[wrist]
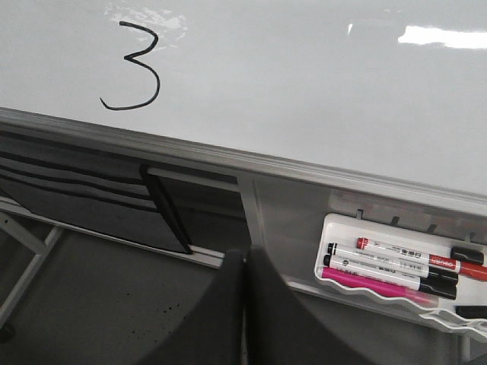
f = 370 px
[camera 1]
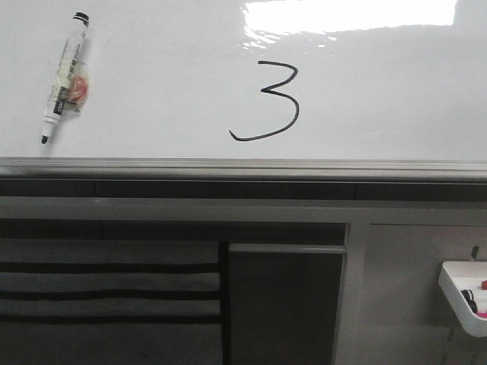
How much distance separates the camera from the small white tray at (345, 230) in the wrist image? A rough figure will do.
46 cm
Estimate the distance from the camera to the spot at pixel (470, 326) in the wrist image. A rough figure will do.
40 cm
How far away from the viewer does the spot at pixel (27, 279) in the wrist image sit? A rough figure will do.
116 cm
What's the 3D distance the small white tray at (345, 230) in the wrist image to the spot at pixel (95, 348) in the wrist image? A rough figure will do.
94 cm
